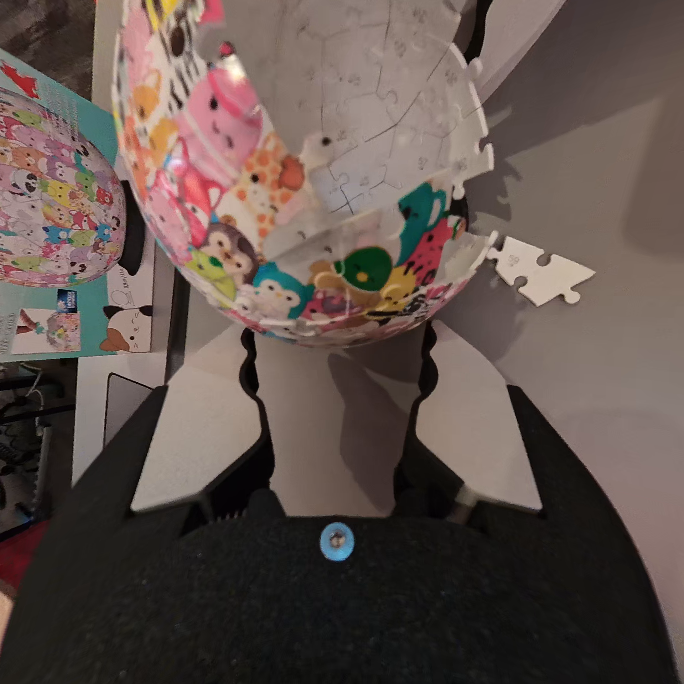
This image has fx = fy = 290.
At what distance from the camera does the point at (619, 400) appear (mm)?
129 millimeters

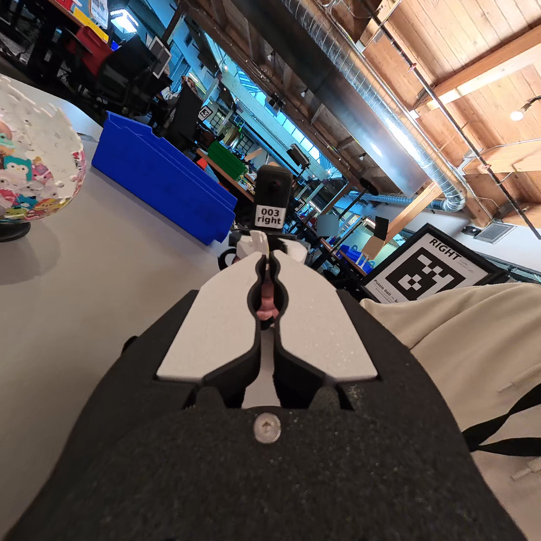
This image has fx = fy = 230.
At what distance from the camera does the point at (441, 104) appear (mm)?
2752 millimeters

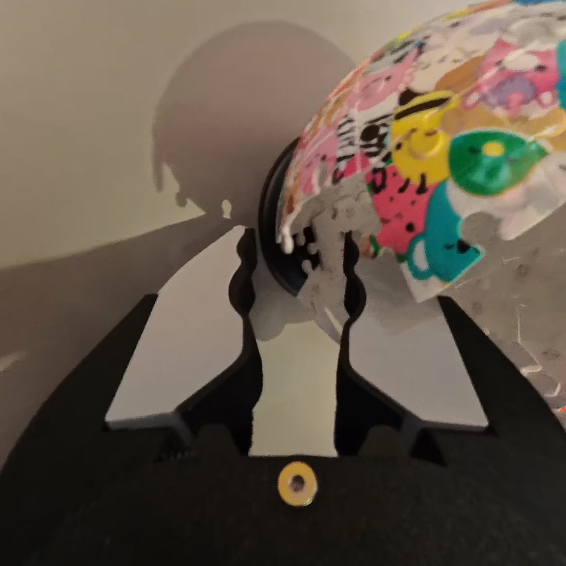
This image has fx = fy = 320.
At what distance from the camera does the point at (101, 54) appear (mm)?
104 millimeters

